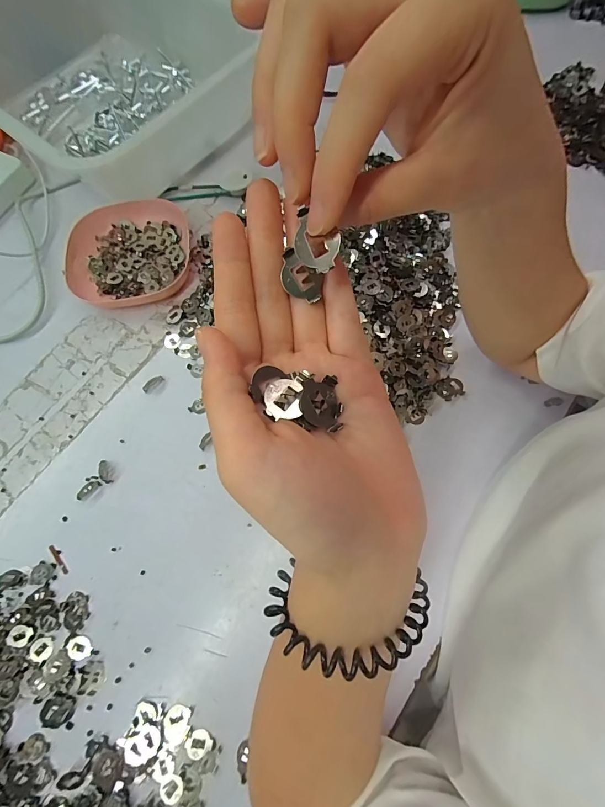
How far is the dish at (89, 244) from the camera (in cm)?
41.3
